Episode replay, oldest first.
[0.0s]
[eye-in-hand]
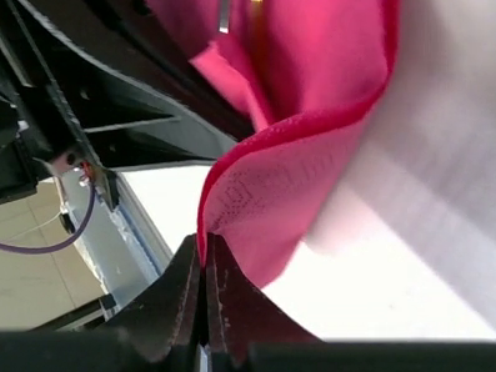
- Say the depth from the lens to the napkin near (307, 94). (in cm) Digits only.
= 16.8
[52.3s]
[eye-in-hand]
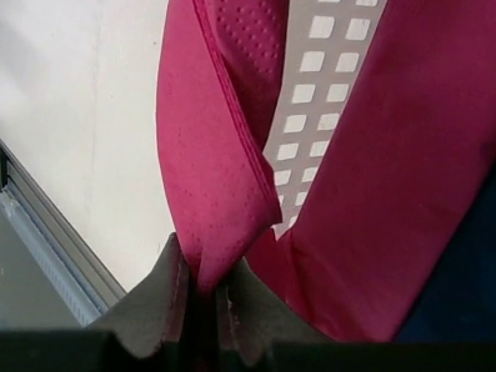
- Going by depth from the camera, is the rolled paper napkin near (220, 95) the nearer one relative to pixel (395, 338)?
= yes
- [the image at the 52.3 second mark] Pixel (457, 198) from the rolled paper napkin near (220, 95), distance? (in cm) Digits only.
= 6.8
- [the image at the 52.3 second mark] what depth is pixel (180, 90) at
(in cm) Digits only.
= 10.3
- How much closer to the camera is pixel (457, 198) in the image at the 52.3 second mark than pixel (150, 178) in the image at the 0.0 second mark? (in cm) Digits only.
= 27.0
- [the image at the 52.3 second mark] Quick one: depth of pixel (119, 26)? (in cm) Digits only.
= 39.3
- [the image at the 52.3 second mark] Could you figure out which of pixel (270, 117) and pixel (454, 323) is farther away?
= pixel (454, 323)
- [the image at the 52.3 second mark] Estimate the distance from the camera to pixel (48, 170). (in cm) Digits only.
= 57.3
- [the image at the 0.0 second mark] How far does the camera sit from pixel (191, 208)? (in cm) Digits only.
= 33.1
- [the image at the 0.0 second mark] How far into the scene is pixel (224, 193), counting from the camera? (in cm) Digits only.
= 13.3
